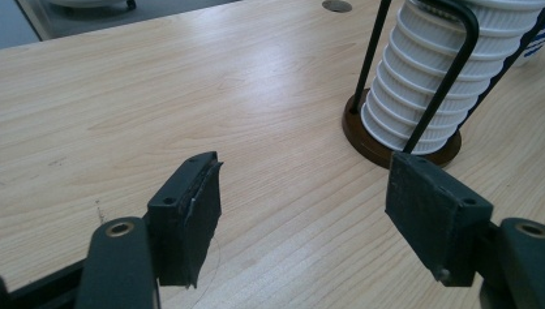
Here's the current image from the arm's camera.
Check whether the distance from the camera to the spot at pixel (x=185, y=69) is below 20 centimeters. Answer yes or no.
no

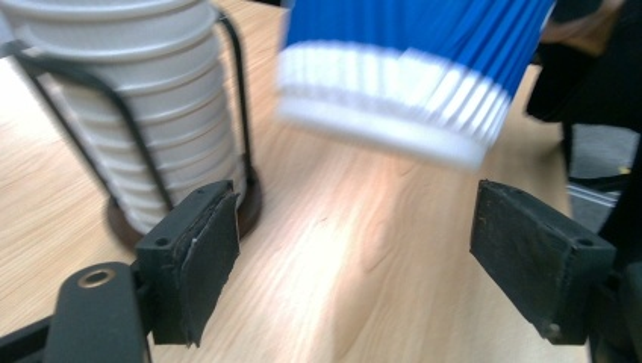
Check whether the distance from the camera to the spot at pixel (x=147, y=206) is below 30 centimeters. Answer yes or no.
yes

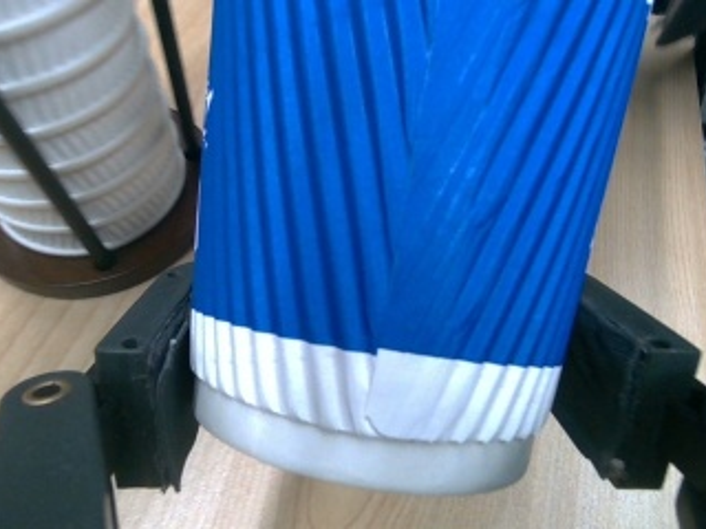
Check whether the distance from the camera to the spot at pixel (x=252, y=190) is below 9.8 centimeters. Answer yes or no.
yes

